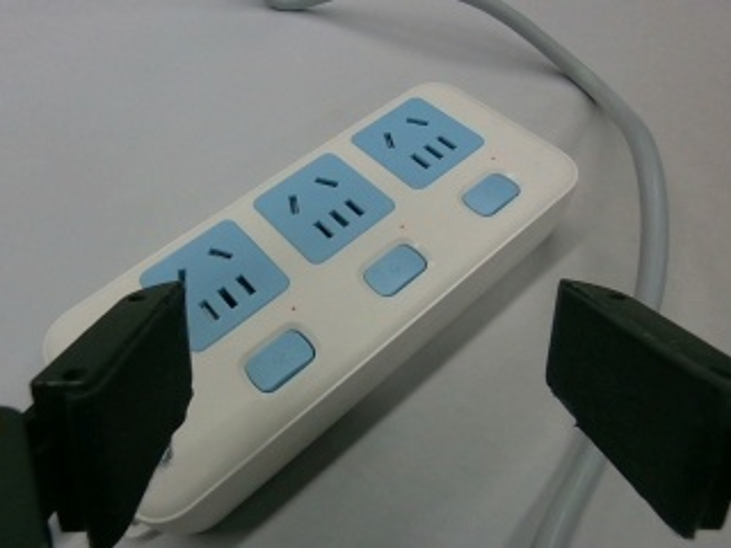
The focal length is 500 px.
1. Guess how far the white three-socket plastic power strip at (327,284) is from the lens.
Its depth is about 14.4 cm.
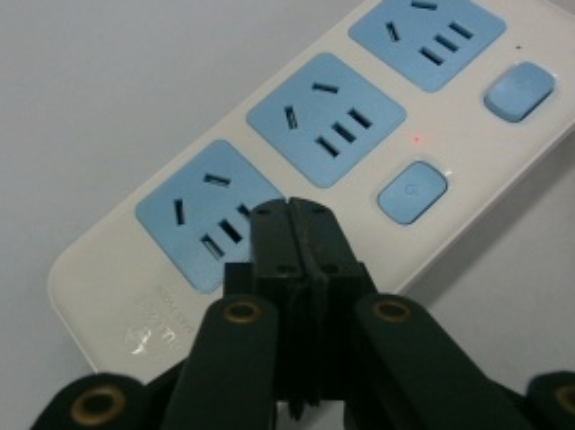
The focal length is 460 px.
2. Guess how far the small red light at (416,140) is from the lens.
Its depth is about 12.9 cm.
